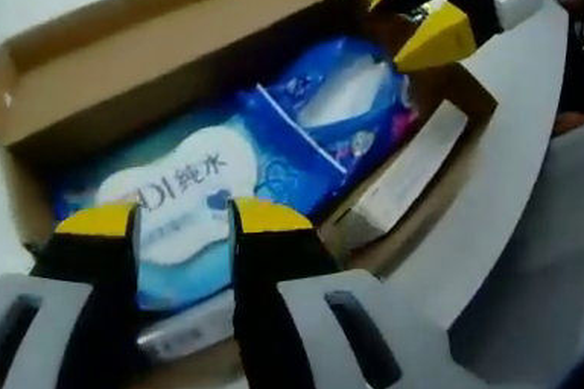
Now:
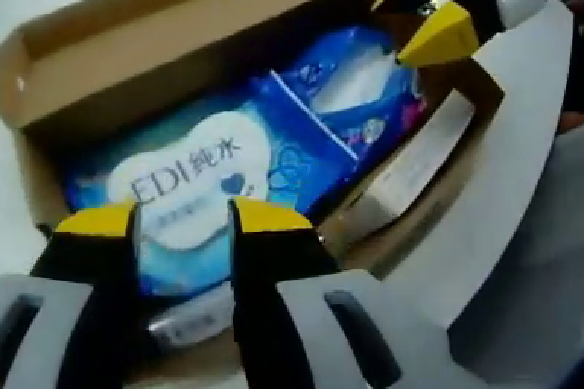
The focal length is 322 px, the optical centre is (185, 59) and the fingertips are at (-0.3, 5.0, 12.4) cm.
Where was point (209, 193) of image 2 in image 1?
[195, 209]
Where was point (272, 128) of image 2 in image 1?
[259, 142]
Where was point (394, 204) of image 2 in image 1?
[382, 219]
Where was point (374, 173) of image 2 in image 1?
[363, 188]
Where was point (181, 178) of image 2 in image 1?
[167, 194]
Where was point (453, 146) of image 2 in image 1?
[446, 155]
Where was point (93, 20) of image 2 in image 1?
[82, 31]
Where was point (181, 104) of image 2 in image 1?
[169, 118]
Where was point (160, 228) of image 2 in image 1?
[147, 244]
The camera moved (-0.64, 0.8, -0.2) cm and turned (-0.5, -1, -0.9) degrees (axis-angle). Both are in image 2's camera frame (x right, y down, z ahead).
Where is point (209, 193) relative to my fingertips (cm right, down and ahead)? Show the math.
Match in image 1: (195, 209)
Lens distortion: too large to triangulate
Estimated depth: about 18.5 cm
Right of the camera: about 1.5 cm
Down from the camera: about 8.2 cm
Offset = (right, down, depth) - fingertips = (1.5, 8.2, 18.5) - (-0.3, 5.0, 12.4) = (1.8, 3.2, 6.1) cm
Would closing now pinch that exact spot? no
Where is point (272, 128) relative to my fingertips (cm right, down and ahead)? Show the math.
Match in image 1: (259, 142)
Lens distortion: small
Corrected for the turn = (259, 142) rotated by (0.5, 1, 0.9) degrees = (263, 141)
Disparity in y = 141 - 128 = 13 px
Pixels from centre = 141 - 59 = 82 px
Depth = (focal length * move down - pixels from centre * move ahead) / disparity = (322 * 0.8 - 82 * (-0.2)) / 13 = (257.6 - (-16.4)) / 13 = 274 / 13 = 21.1 cm
Right of the camera: about 6.0 cm
Down from the camera: about 4.7 cm
Offset = (right, down, depth) - fingertips = (6.0, 4.7, 21.1) - (-0.3, 5.0, 12.4) = (6.3, -0.3, 8.7) cm
Would closing now pinch that exact spot? no
